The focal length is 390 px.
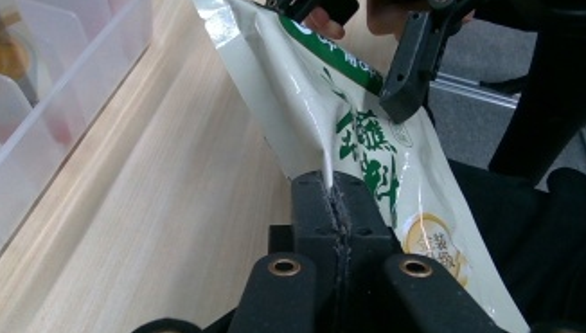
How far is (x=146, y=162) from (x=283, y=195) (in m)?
0.08

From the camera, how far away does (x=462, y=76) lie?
1.38 m

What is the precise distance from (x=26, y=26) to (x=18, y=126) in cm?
4.4

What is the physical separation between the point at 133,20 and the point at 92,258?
0.484ft

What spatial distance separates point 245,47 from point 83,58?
0.399 feet

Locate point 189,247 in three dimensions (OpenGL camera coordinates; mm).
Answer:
(-53, -42, -199)

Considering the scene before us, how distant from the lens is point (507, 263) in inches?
11.09

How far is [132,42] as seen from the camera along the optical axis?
253 millimetres

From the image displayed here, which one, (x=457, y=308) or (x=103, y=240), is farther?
(x=103, y=240)

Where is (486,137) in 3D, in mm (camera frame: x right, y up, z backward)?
(605, 90, -1224)

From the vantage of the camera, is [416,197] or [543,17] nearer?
[416,197]

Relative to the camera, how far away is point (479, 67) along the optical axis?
142.2 cm

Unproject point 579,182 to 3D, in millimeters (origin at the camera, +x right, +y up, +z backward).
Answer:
(255, -14, -345)

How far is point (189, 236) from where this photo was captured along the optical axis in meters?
0.20

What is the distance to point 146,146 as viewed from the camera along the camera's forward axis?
0.765ft

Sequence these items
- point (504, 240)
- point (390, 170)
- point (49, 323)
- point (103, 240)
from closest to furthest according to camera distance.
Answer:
point (390, 170) < point (49, 323) < point (103, 240) < point (504, 240)

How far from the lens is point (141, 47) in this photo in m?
0.27

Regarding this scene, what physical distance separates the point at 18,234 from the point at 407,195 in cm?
18.4

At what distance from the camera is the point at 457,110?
4.194 ft

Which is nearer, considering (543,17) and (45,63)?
(45,63)

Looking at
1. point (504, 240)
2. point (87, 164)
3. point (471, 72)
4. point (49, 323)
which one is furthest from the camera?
point (471, 72)

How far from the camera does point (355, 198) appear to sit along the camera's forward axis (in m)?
0.10

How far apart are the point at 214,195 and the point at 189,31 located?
15.2 cm
